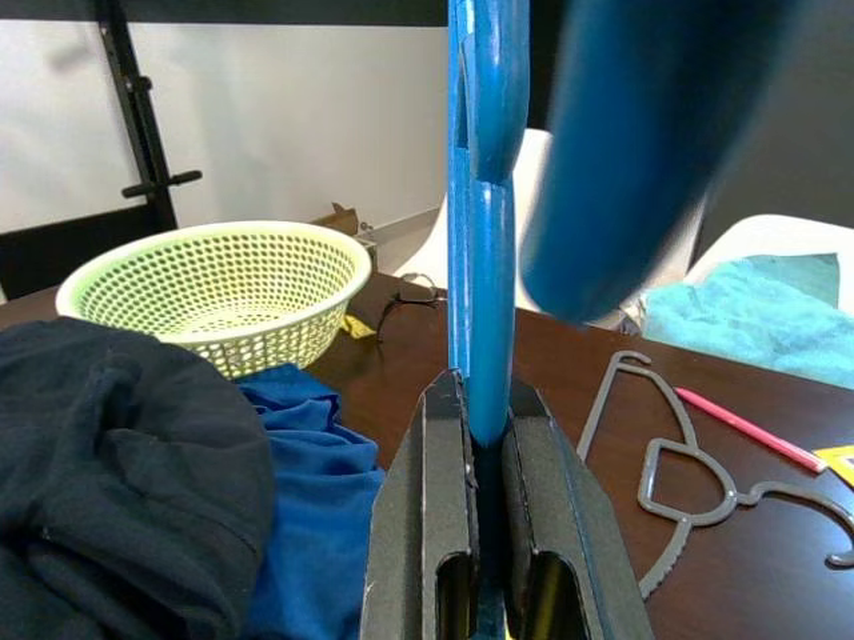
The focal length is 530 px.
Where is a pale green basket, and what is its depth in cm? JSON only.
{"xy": [254, 296], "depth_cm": 66.3}
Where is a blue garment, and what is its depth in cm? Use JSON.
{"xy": [307, 599], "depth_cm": 25.3}
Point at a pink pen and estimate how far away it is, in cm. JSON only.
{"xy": [805, 459], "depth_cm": 39.6}
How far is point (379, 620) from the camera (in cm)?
6.0
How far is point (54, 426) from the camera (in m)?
0.256
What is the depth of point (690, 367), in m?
0.520
